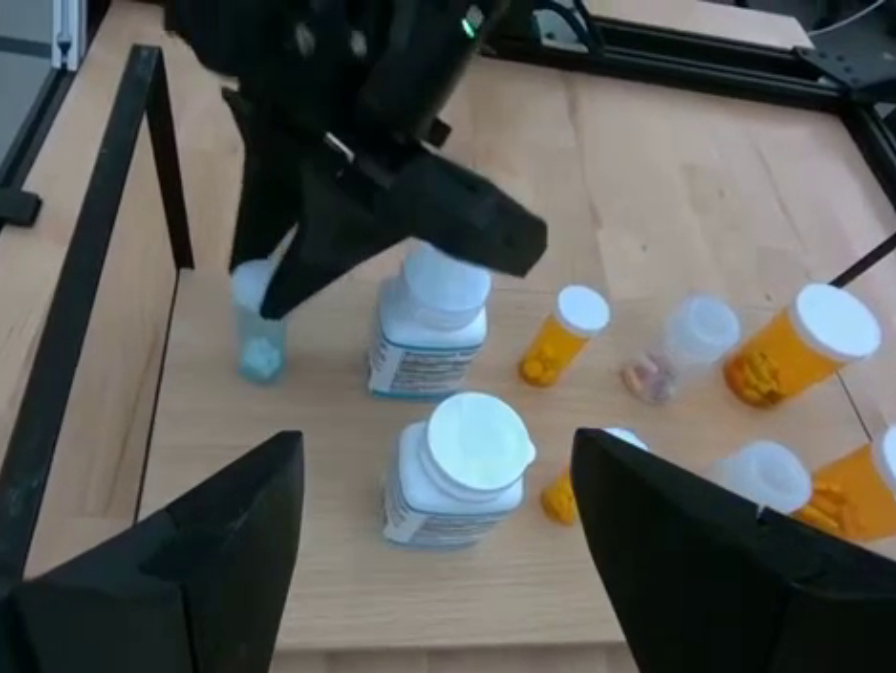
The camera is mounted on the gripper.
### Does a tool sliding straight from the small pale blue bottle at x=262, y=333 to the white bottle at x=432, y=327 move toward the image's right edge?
yes

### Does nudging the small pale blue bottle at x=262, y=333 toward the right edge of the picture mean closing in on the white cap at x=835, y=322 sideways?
yes

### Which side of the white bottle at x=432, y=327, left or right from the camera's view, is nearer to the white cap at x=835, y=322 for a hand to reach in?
right

